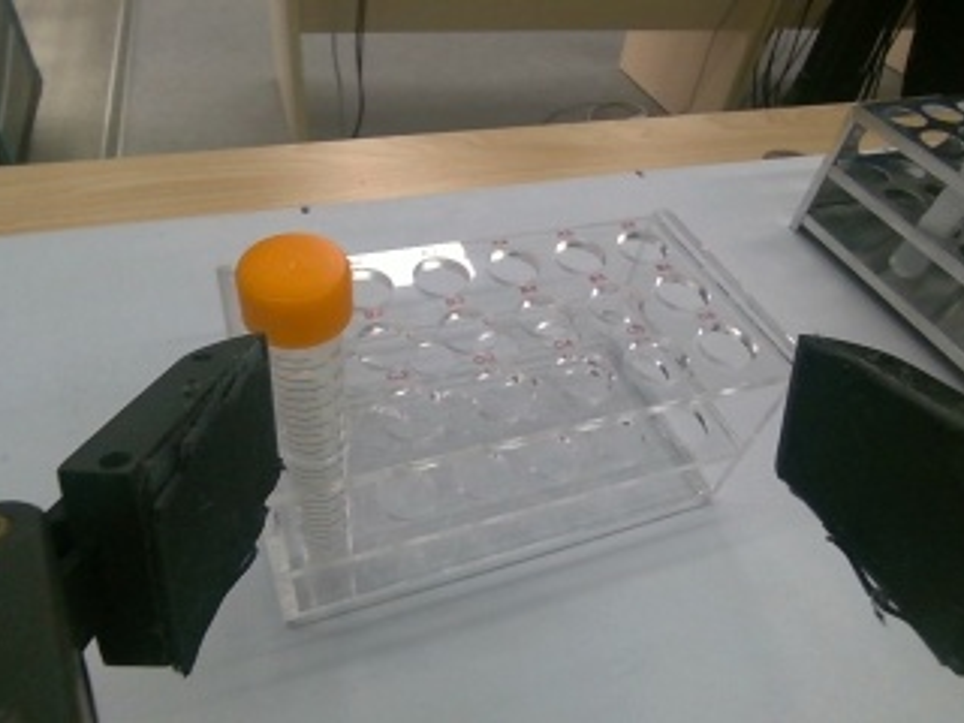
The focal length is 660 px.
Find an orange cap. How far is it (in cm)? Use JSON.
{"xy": [293, 281], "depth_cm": 11.5}
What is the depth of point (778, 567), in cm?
22.1
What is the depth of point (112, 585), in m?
0.067
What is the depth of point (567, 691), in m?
0.187
